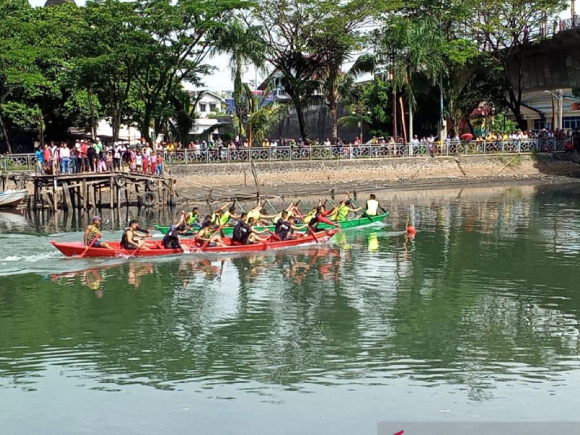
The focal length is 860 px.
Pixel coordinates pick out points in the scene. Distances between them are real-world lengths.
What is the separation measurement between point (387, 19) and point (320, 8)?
4951 millimetres

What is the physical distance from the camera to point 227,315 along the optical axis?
18234 millimetres

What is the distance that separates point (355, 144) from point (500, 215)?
48.1ft

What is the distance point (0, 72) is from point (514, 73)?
31.2 meters

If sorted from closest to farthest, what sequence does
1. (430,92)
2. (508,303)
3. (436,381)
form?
(436,381), (508,303), (430,92)

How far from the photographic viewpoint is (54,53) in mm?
45460

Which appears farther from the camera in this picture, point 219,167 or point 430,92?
point 430,92

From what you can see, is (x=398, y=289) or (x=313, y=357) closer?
(x=313, y=357)

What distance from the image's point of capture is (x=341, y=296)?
20112mm

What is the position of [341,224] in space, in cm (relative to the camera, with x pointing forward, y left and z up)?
(3145, -188, -25)

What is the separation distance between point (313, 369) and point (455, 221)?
2106cm

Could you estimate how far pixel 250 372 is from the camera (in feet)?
46.8

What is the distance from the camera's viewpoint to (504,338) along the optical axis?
16.3 metres

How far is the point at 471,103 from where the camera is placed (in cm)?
5692

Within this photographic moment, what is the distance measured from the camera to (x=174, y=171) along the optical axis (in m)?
44.6

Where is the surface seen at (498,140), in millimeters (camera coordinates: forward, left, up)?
(51360, -12389, 4598)

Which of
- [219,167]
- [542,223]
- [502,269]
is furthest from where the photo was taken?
[219,167]

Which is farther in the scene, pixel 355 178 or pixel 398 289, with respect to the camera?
pixel 355 178

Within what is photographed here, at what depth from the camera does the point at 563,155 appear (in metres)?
52.8

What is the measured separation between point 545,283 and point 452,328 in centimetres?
547

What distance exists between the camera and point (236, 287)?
2136cm

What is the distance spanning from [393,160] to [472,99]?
1038 centimetres

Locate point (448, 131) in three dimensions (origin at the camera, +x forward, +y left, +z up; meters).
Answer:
(58.46, -10.73, 5.79)
